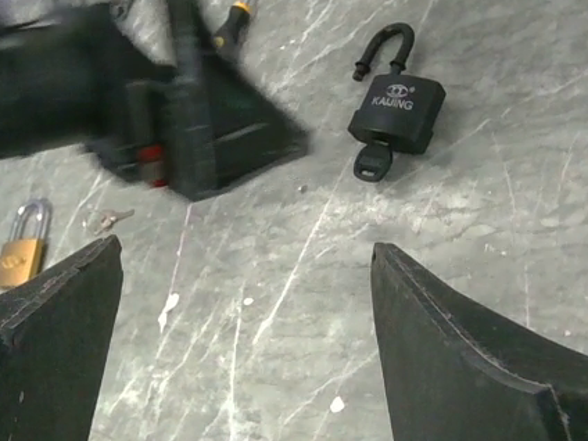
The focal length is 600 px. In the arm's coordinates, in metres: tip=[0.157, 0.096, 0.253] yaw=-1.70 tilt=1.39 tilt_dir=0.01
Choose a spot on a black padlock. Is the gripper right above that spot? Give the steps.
Black padlock: pixel (391, 125)
Spot straight below the gripper: (525, 379)
Error right in the image ≈ -0.048 m
Error up in the image ≈ 0.164 m
Image right, in the arm's axes = (cos(yaw), sin(yaw)) = (cos(-1.70), sin(-1.70)) = (-0.129, -0.992)
Image up, in the arm's axes = (-sin(yaw), cos(yaw)) = (0.992, -0.129)
Move = error right * image right + error up * image up = -0.048 * (-0.129, -0.992) + 0.164 * (0.992, -0.129) = (0.169, 0.026) m
New position = tip + move = (0.157, 0.096) + (0.169, 0.026) = (0.326, 0.122) m
Distance to move = sqrt(0.169^2 + 0.026^2) = 0.171 m
Lined up (within 0.02 m)? 0.171 >= 0.02, so no
